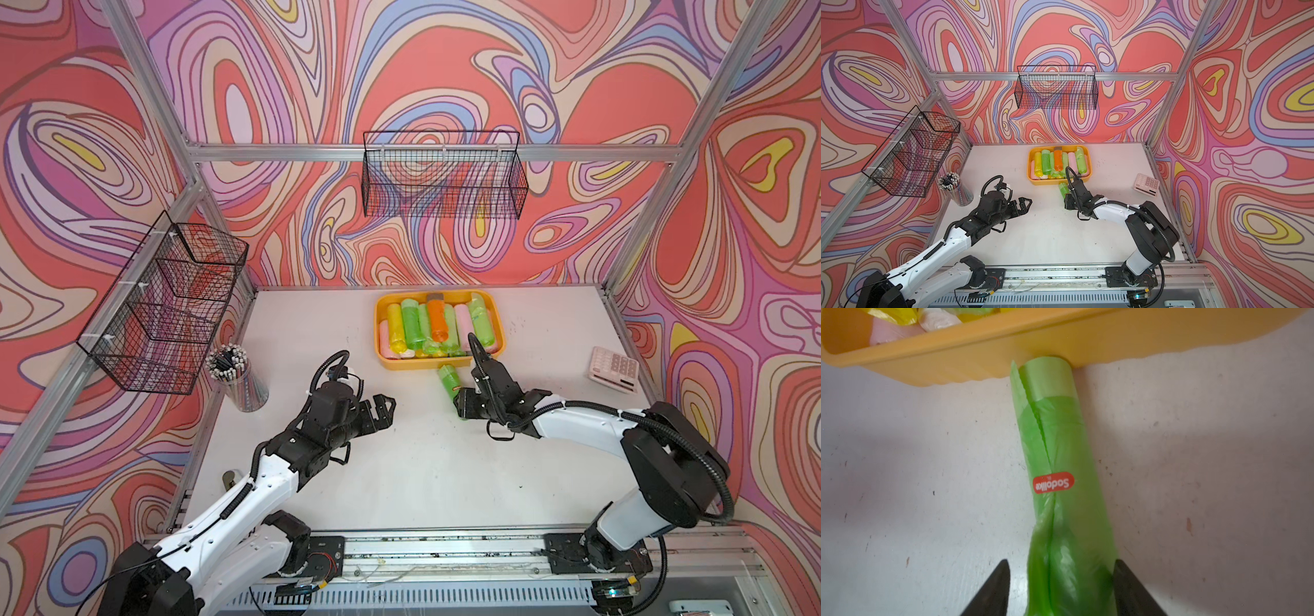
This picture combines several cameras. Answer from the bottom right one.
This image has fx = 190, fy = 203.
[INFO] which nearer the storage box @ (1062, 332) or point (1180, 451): The storage box @ (1062, 332).
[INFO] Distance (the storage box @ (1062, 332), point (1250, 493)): 13.3 centimetres.
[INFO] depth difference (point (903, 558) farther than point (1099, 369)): 4.2 centimetres.
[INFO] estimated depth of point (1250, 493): 11.4 centimetres.
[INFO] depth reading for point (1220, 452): 12.1 centimetres.
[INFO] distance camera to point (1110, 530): 11.7 centimetres.
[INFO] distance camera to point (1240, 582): 11.1 centimetres.
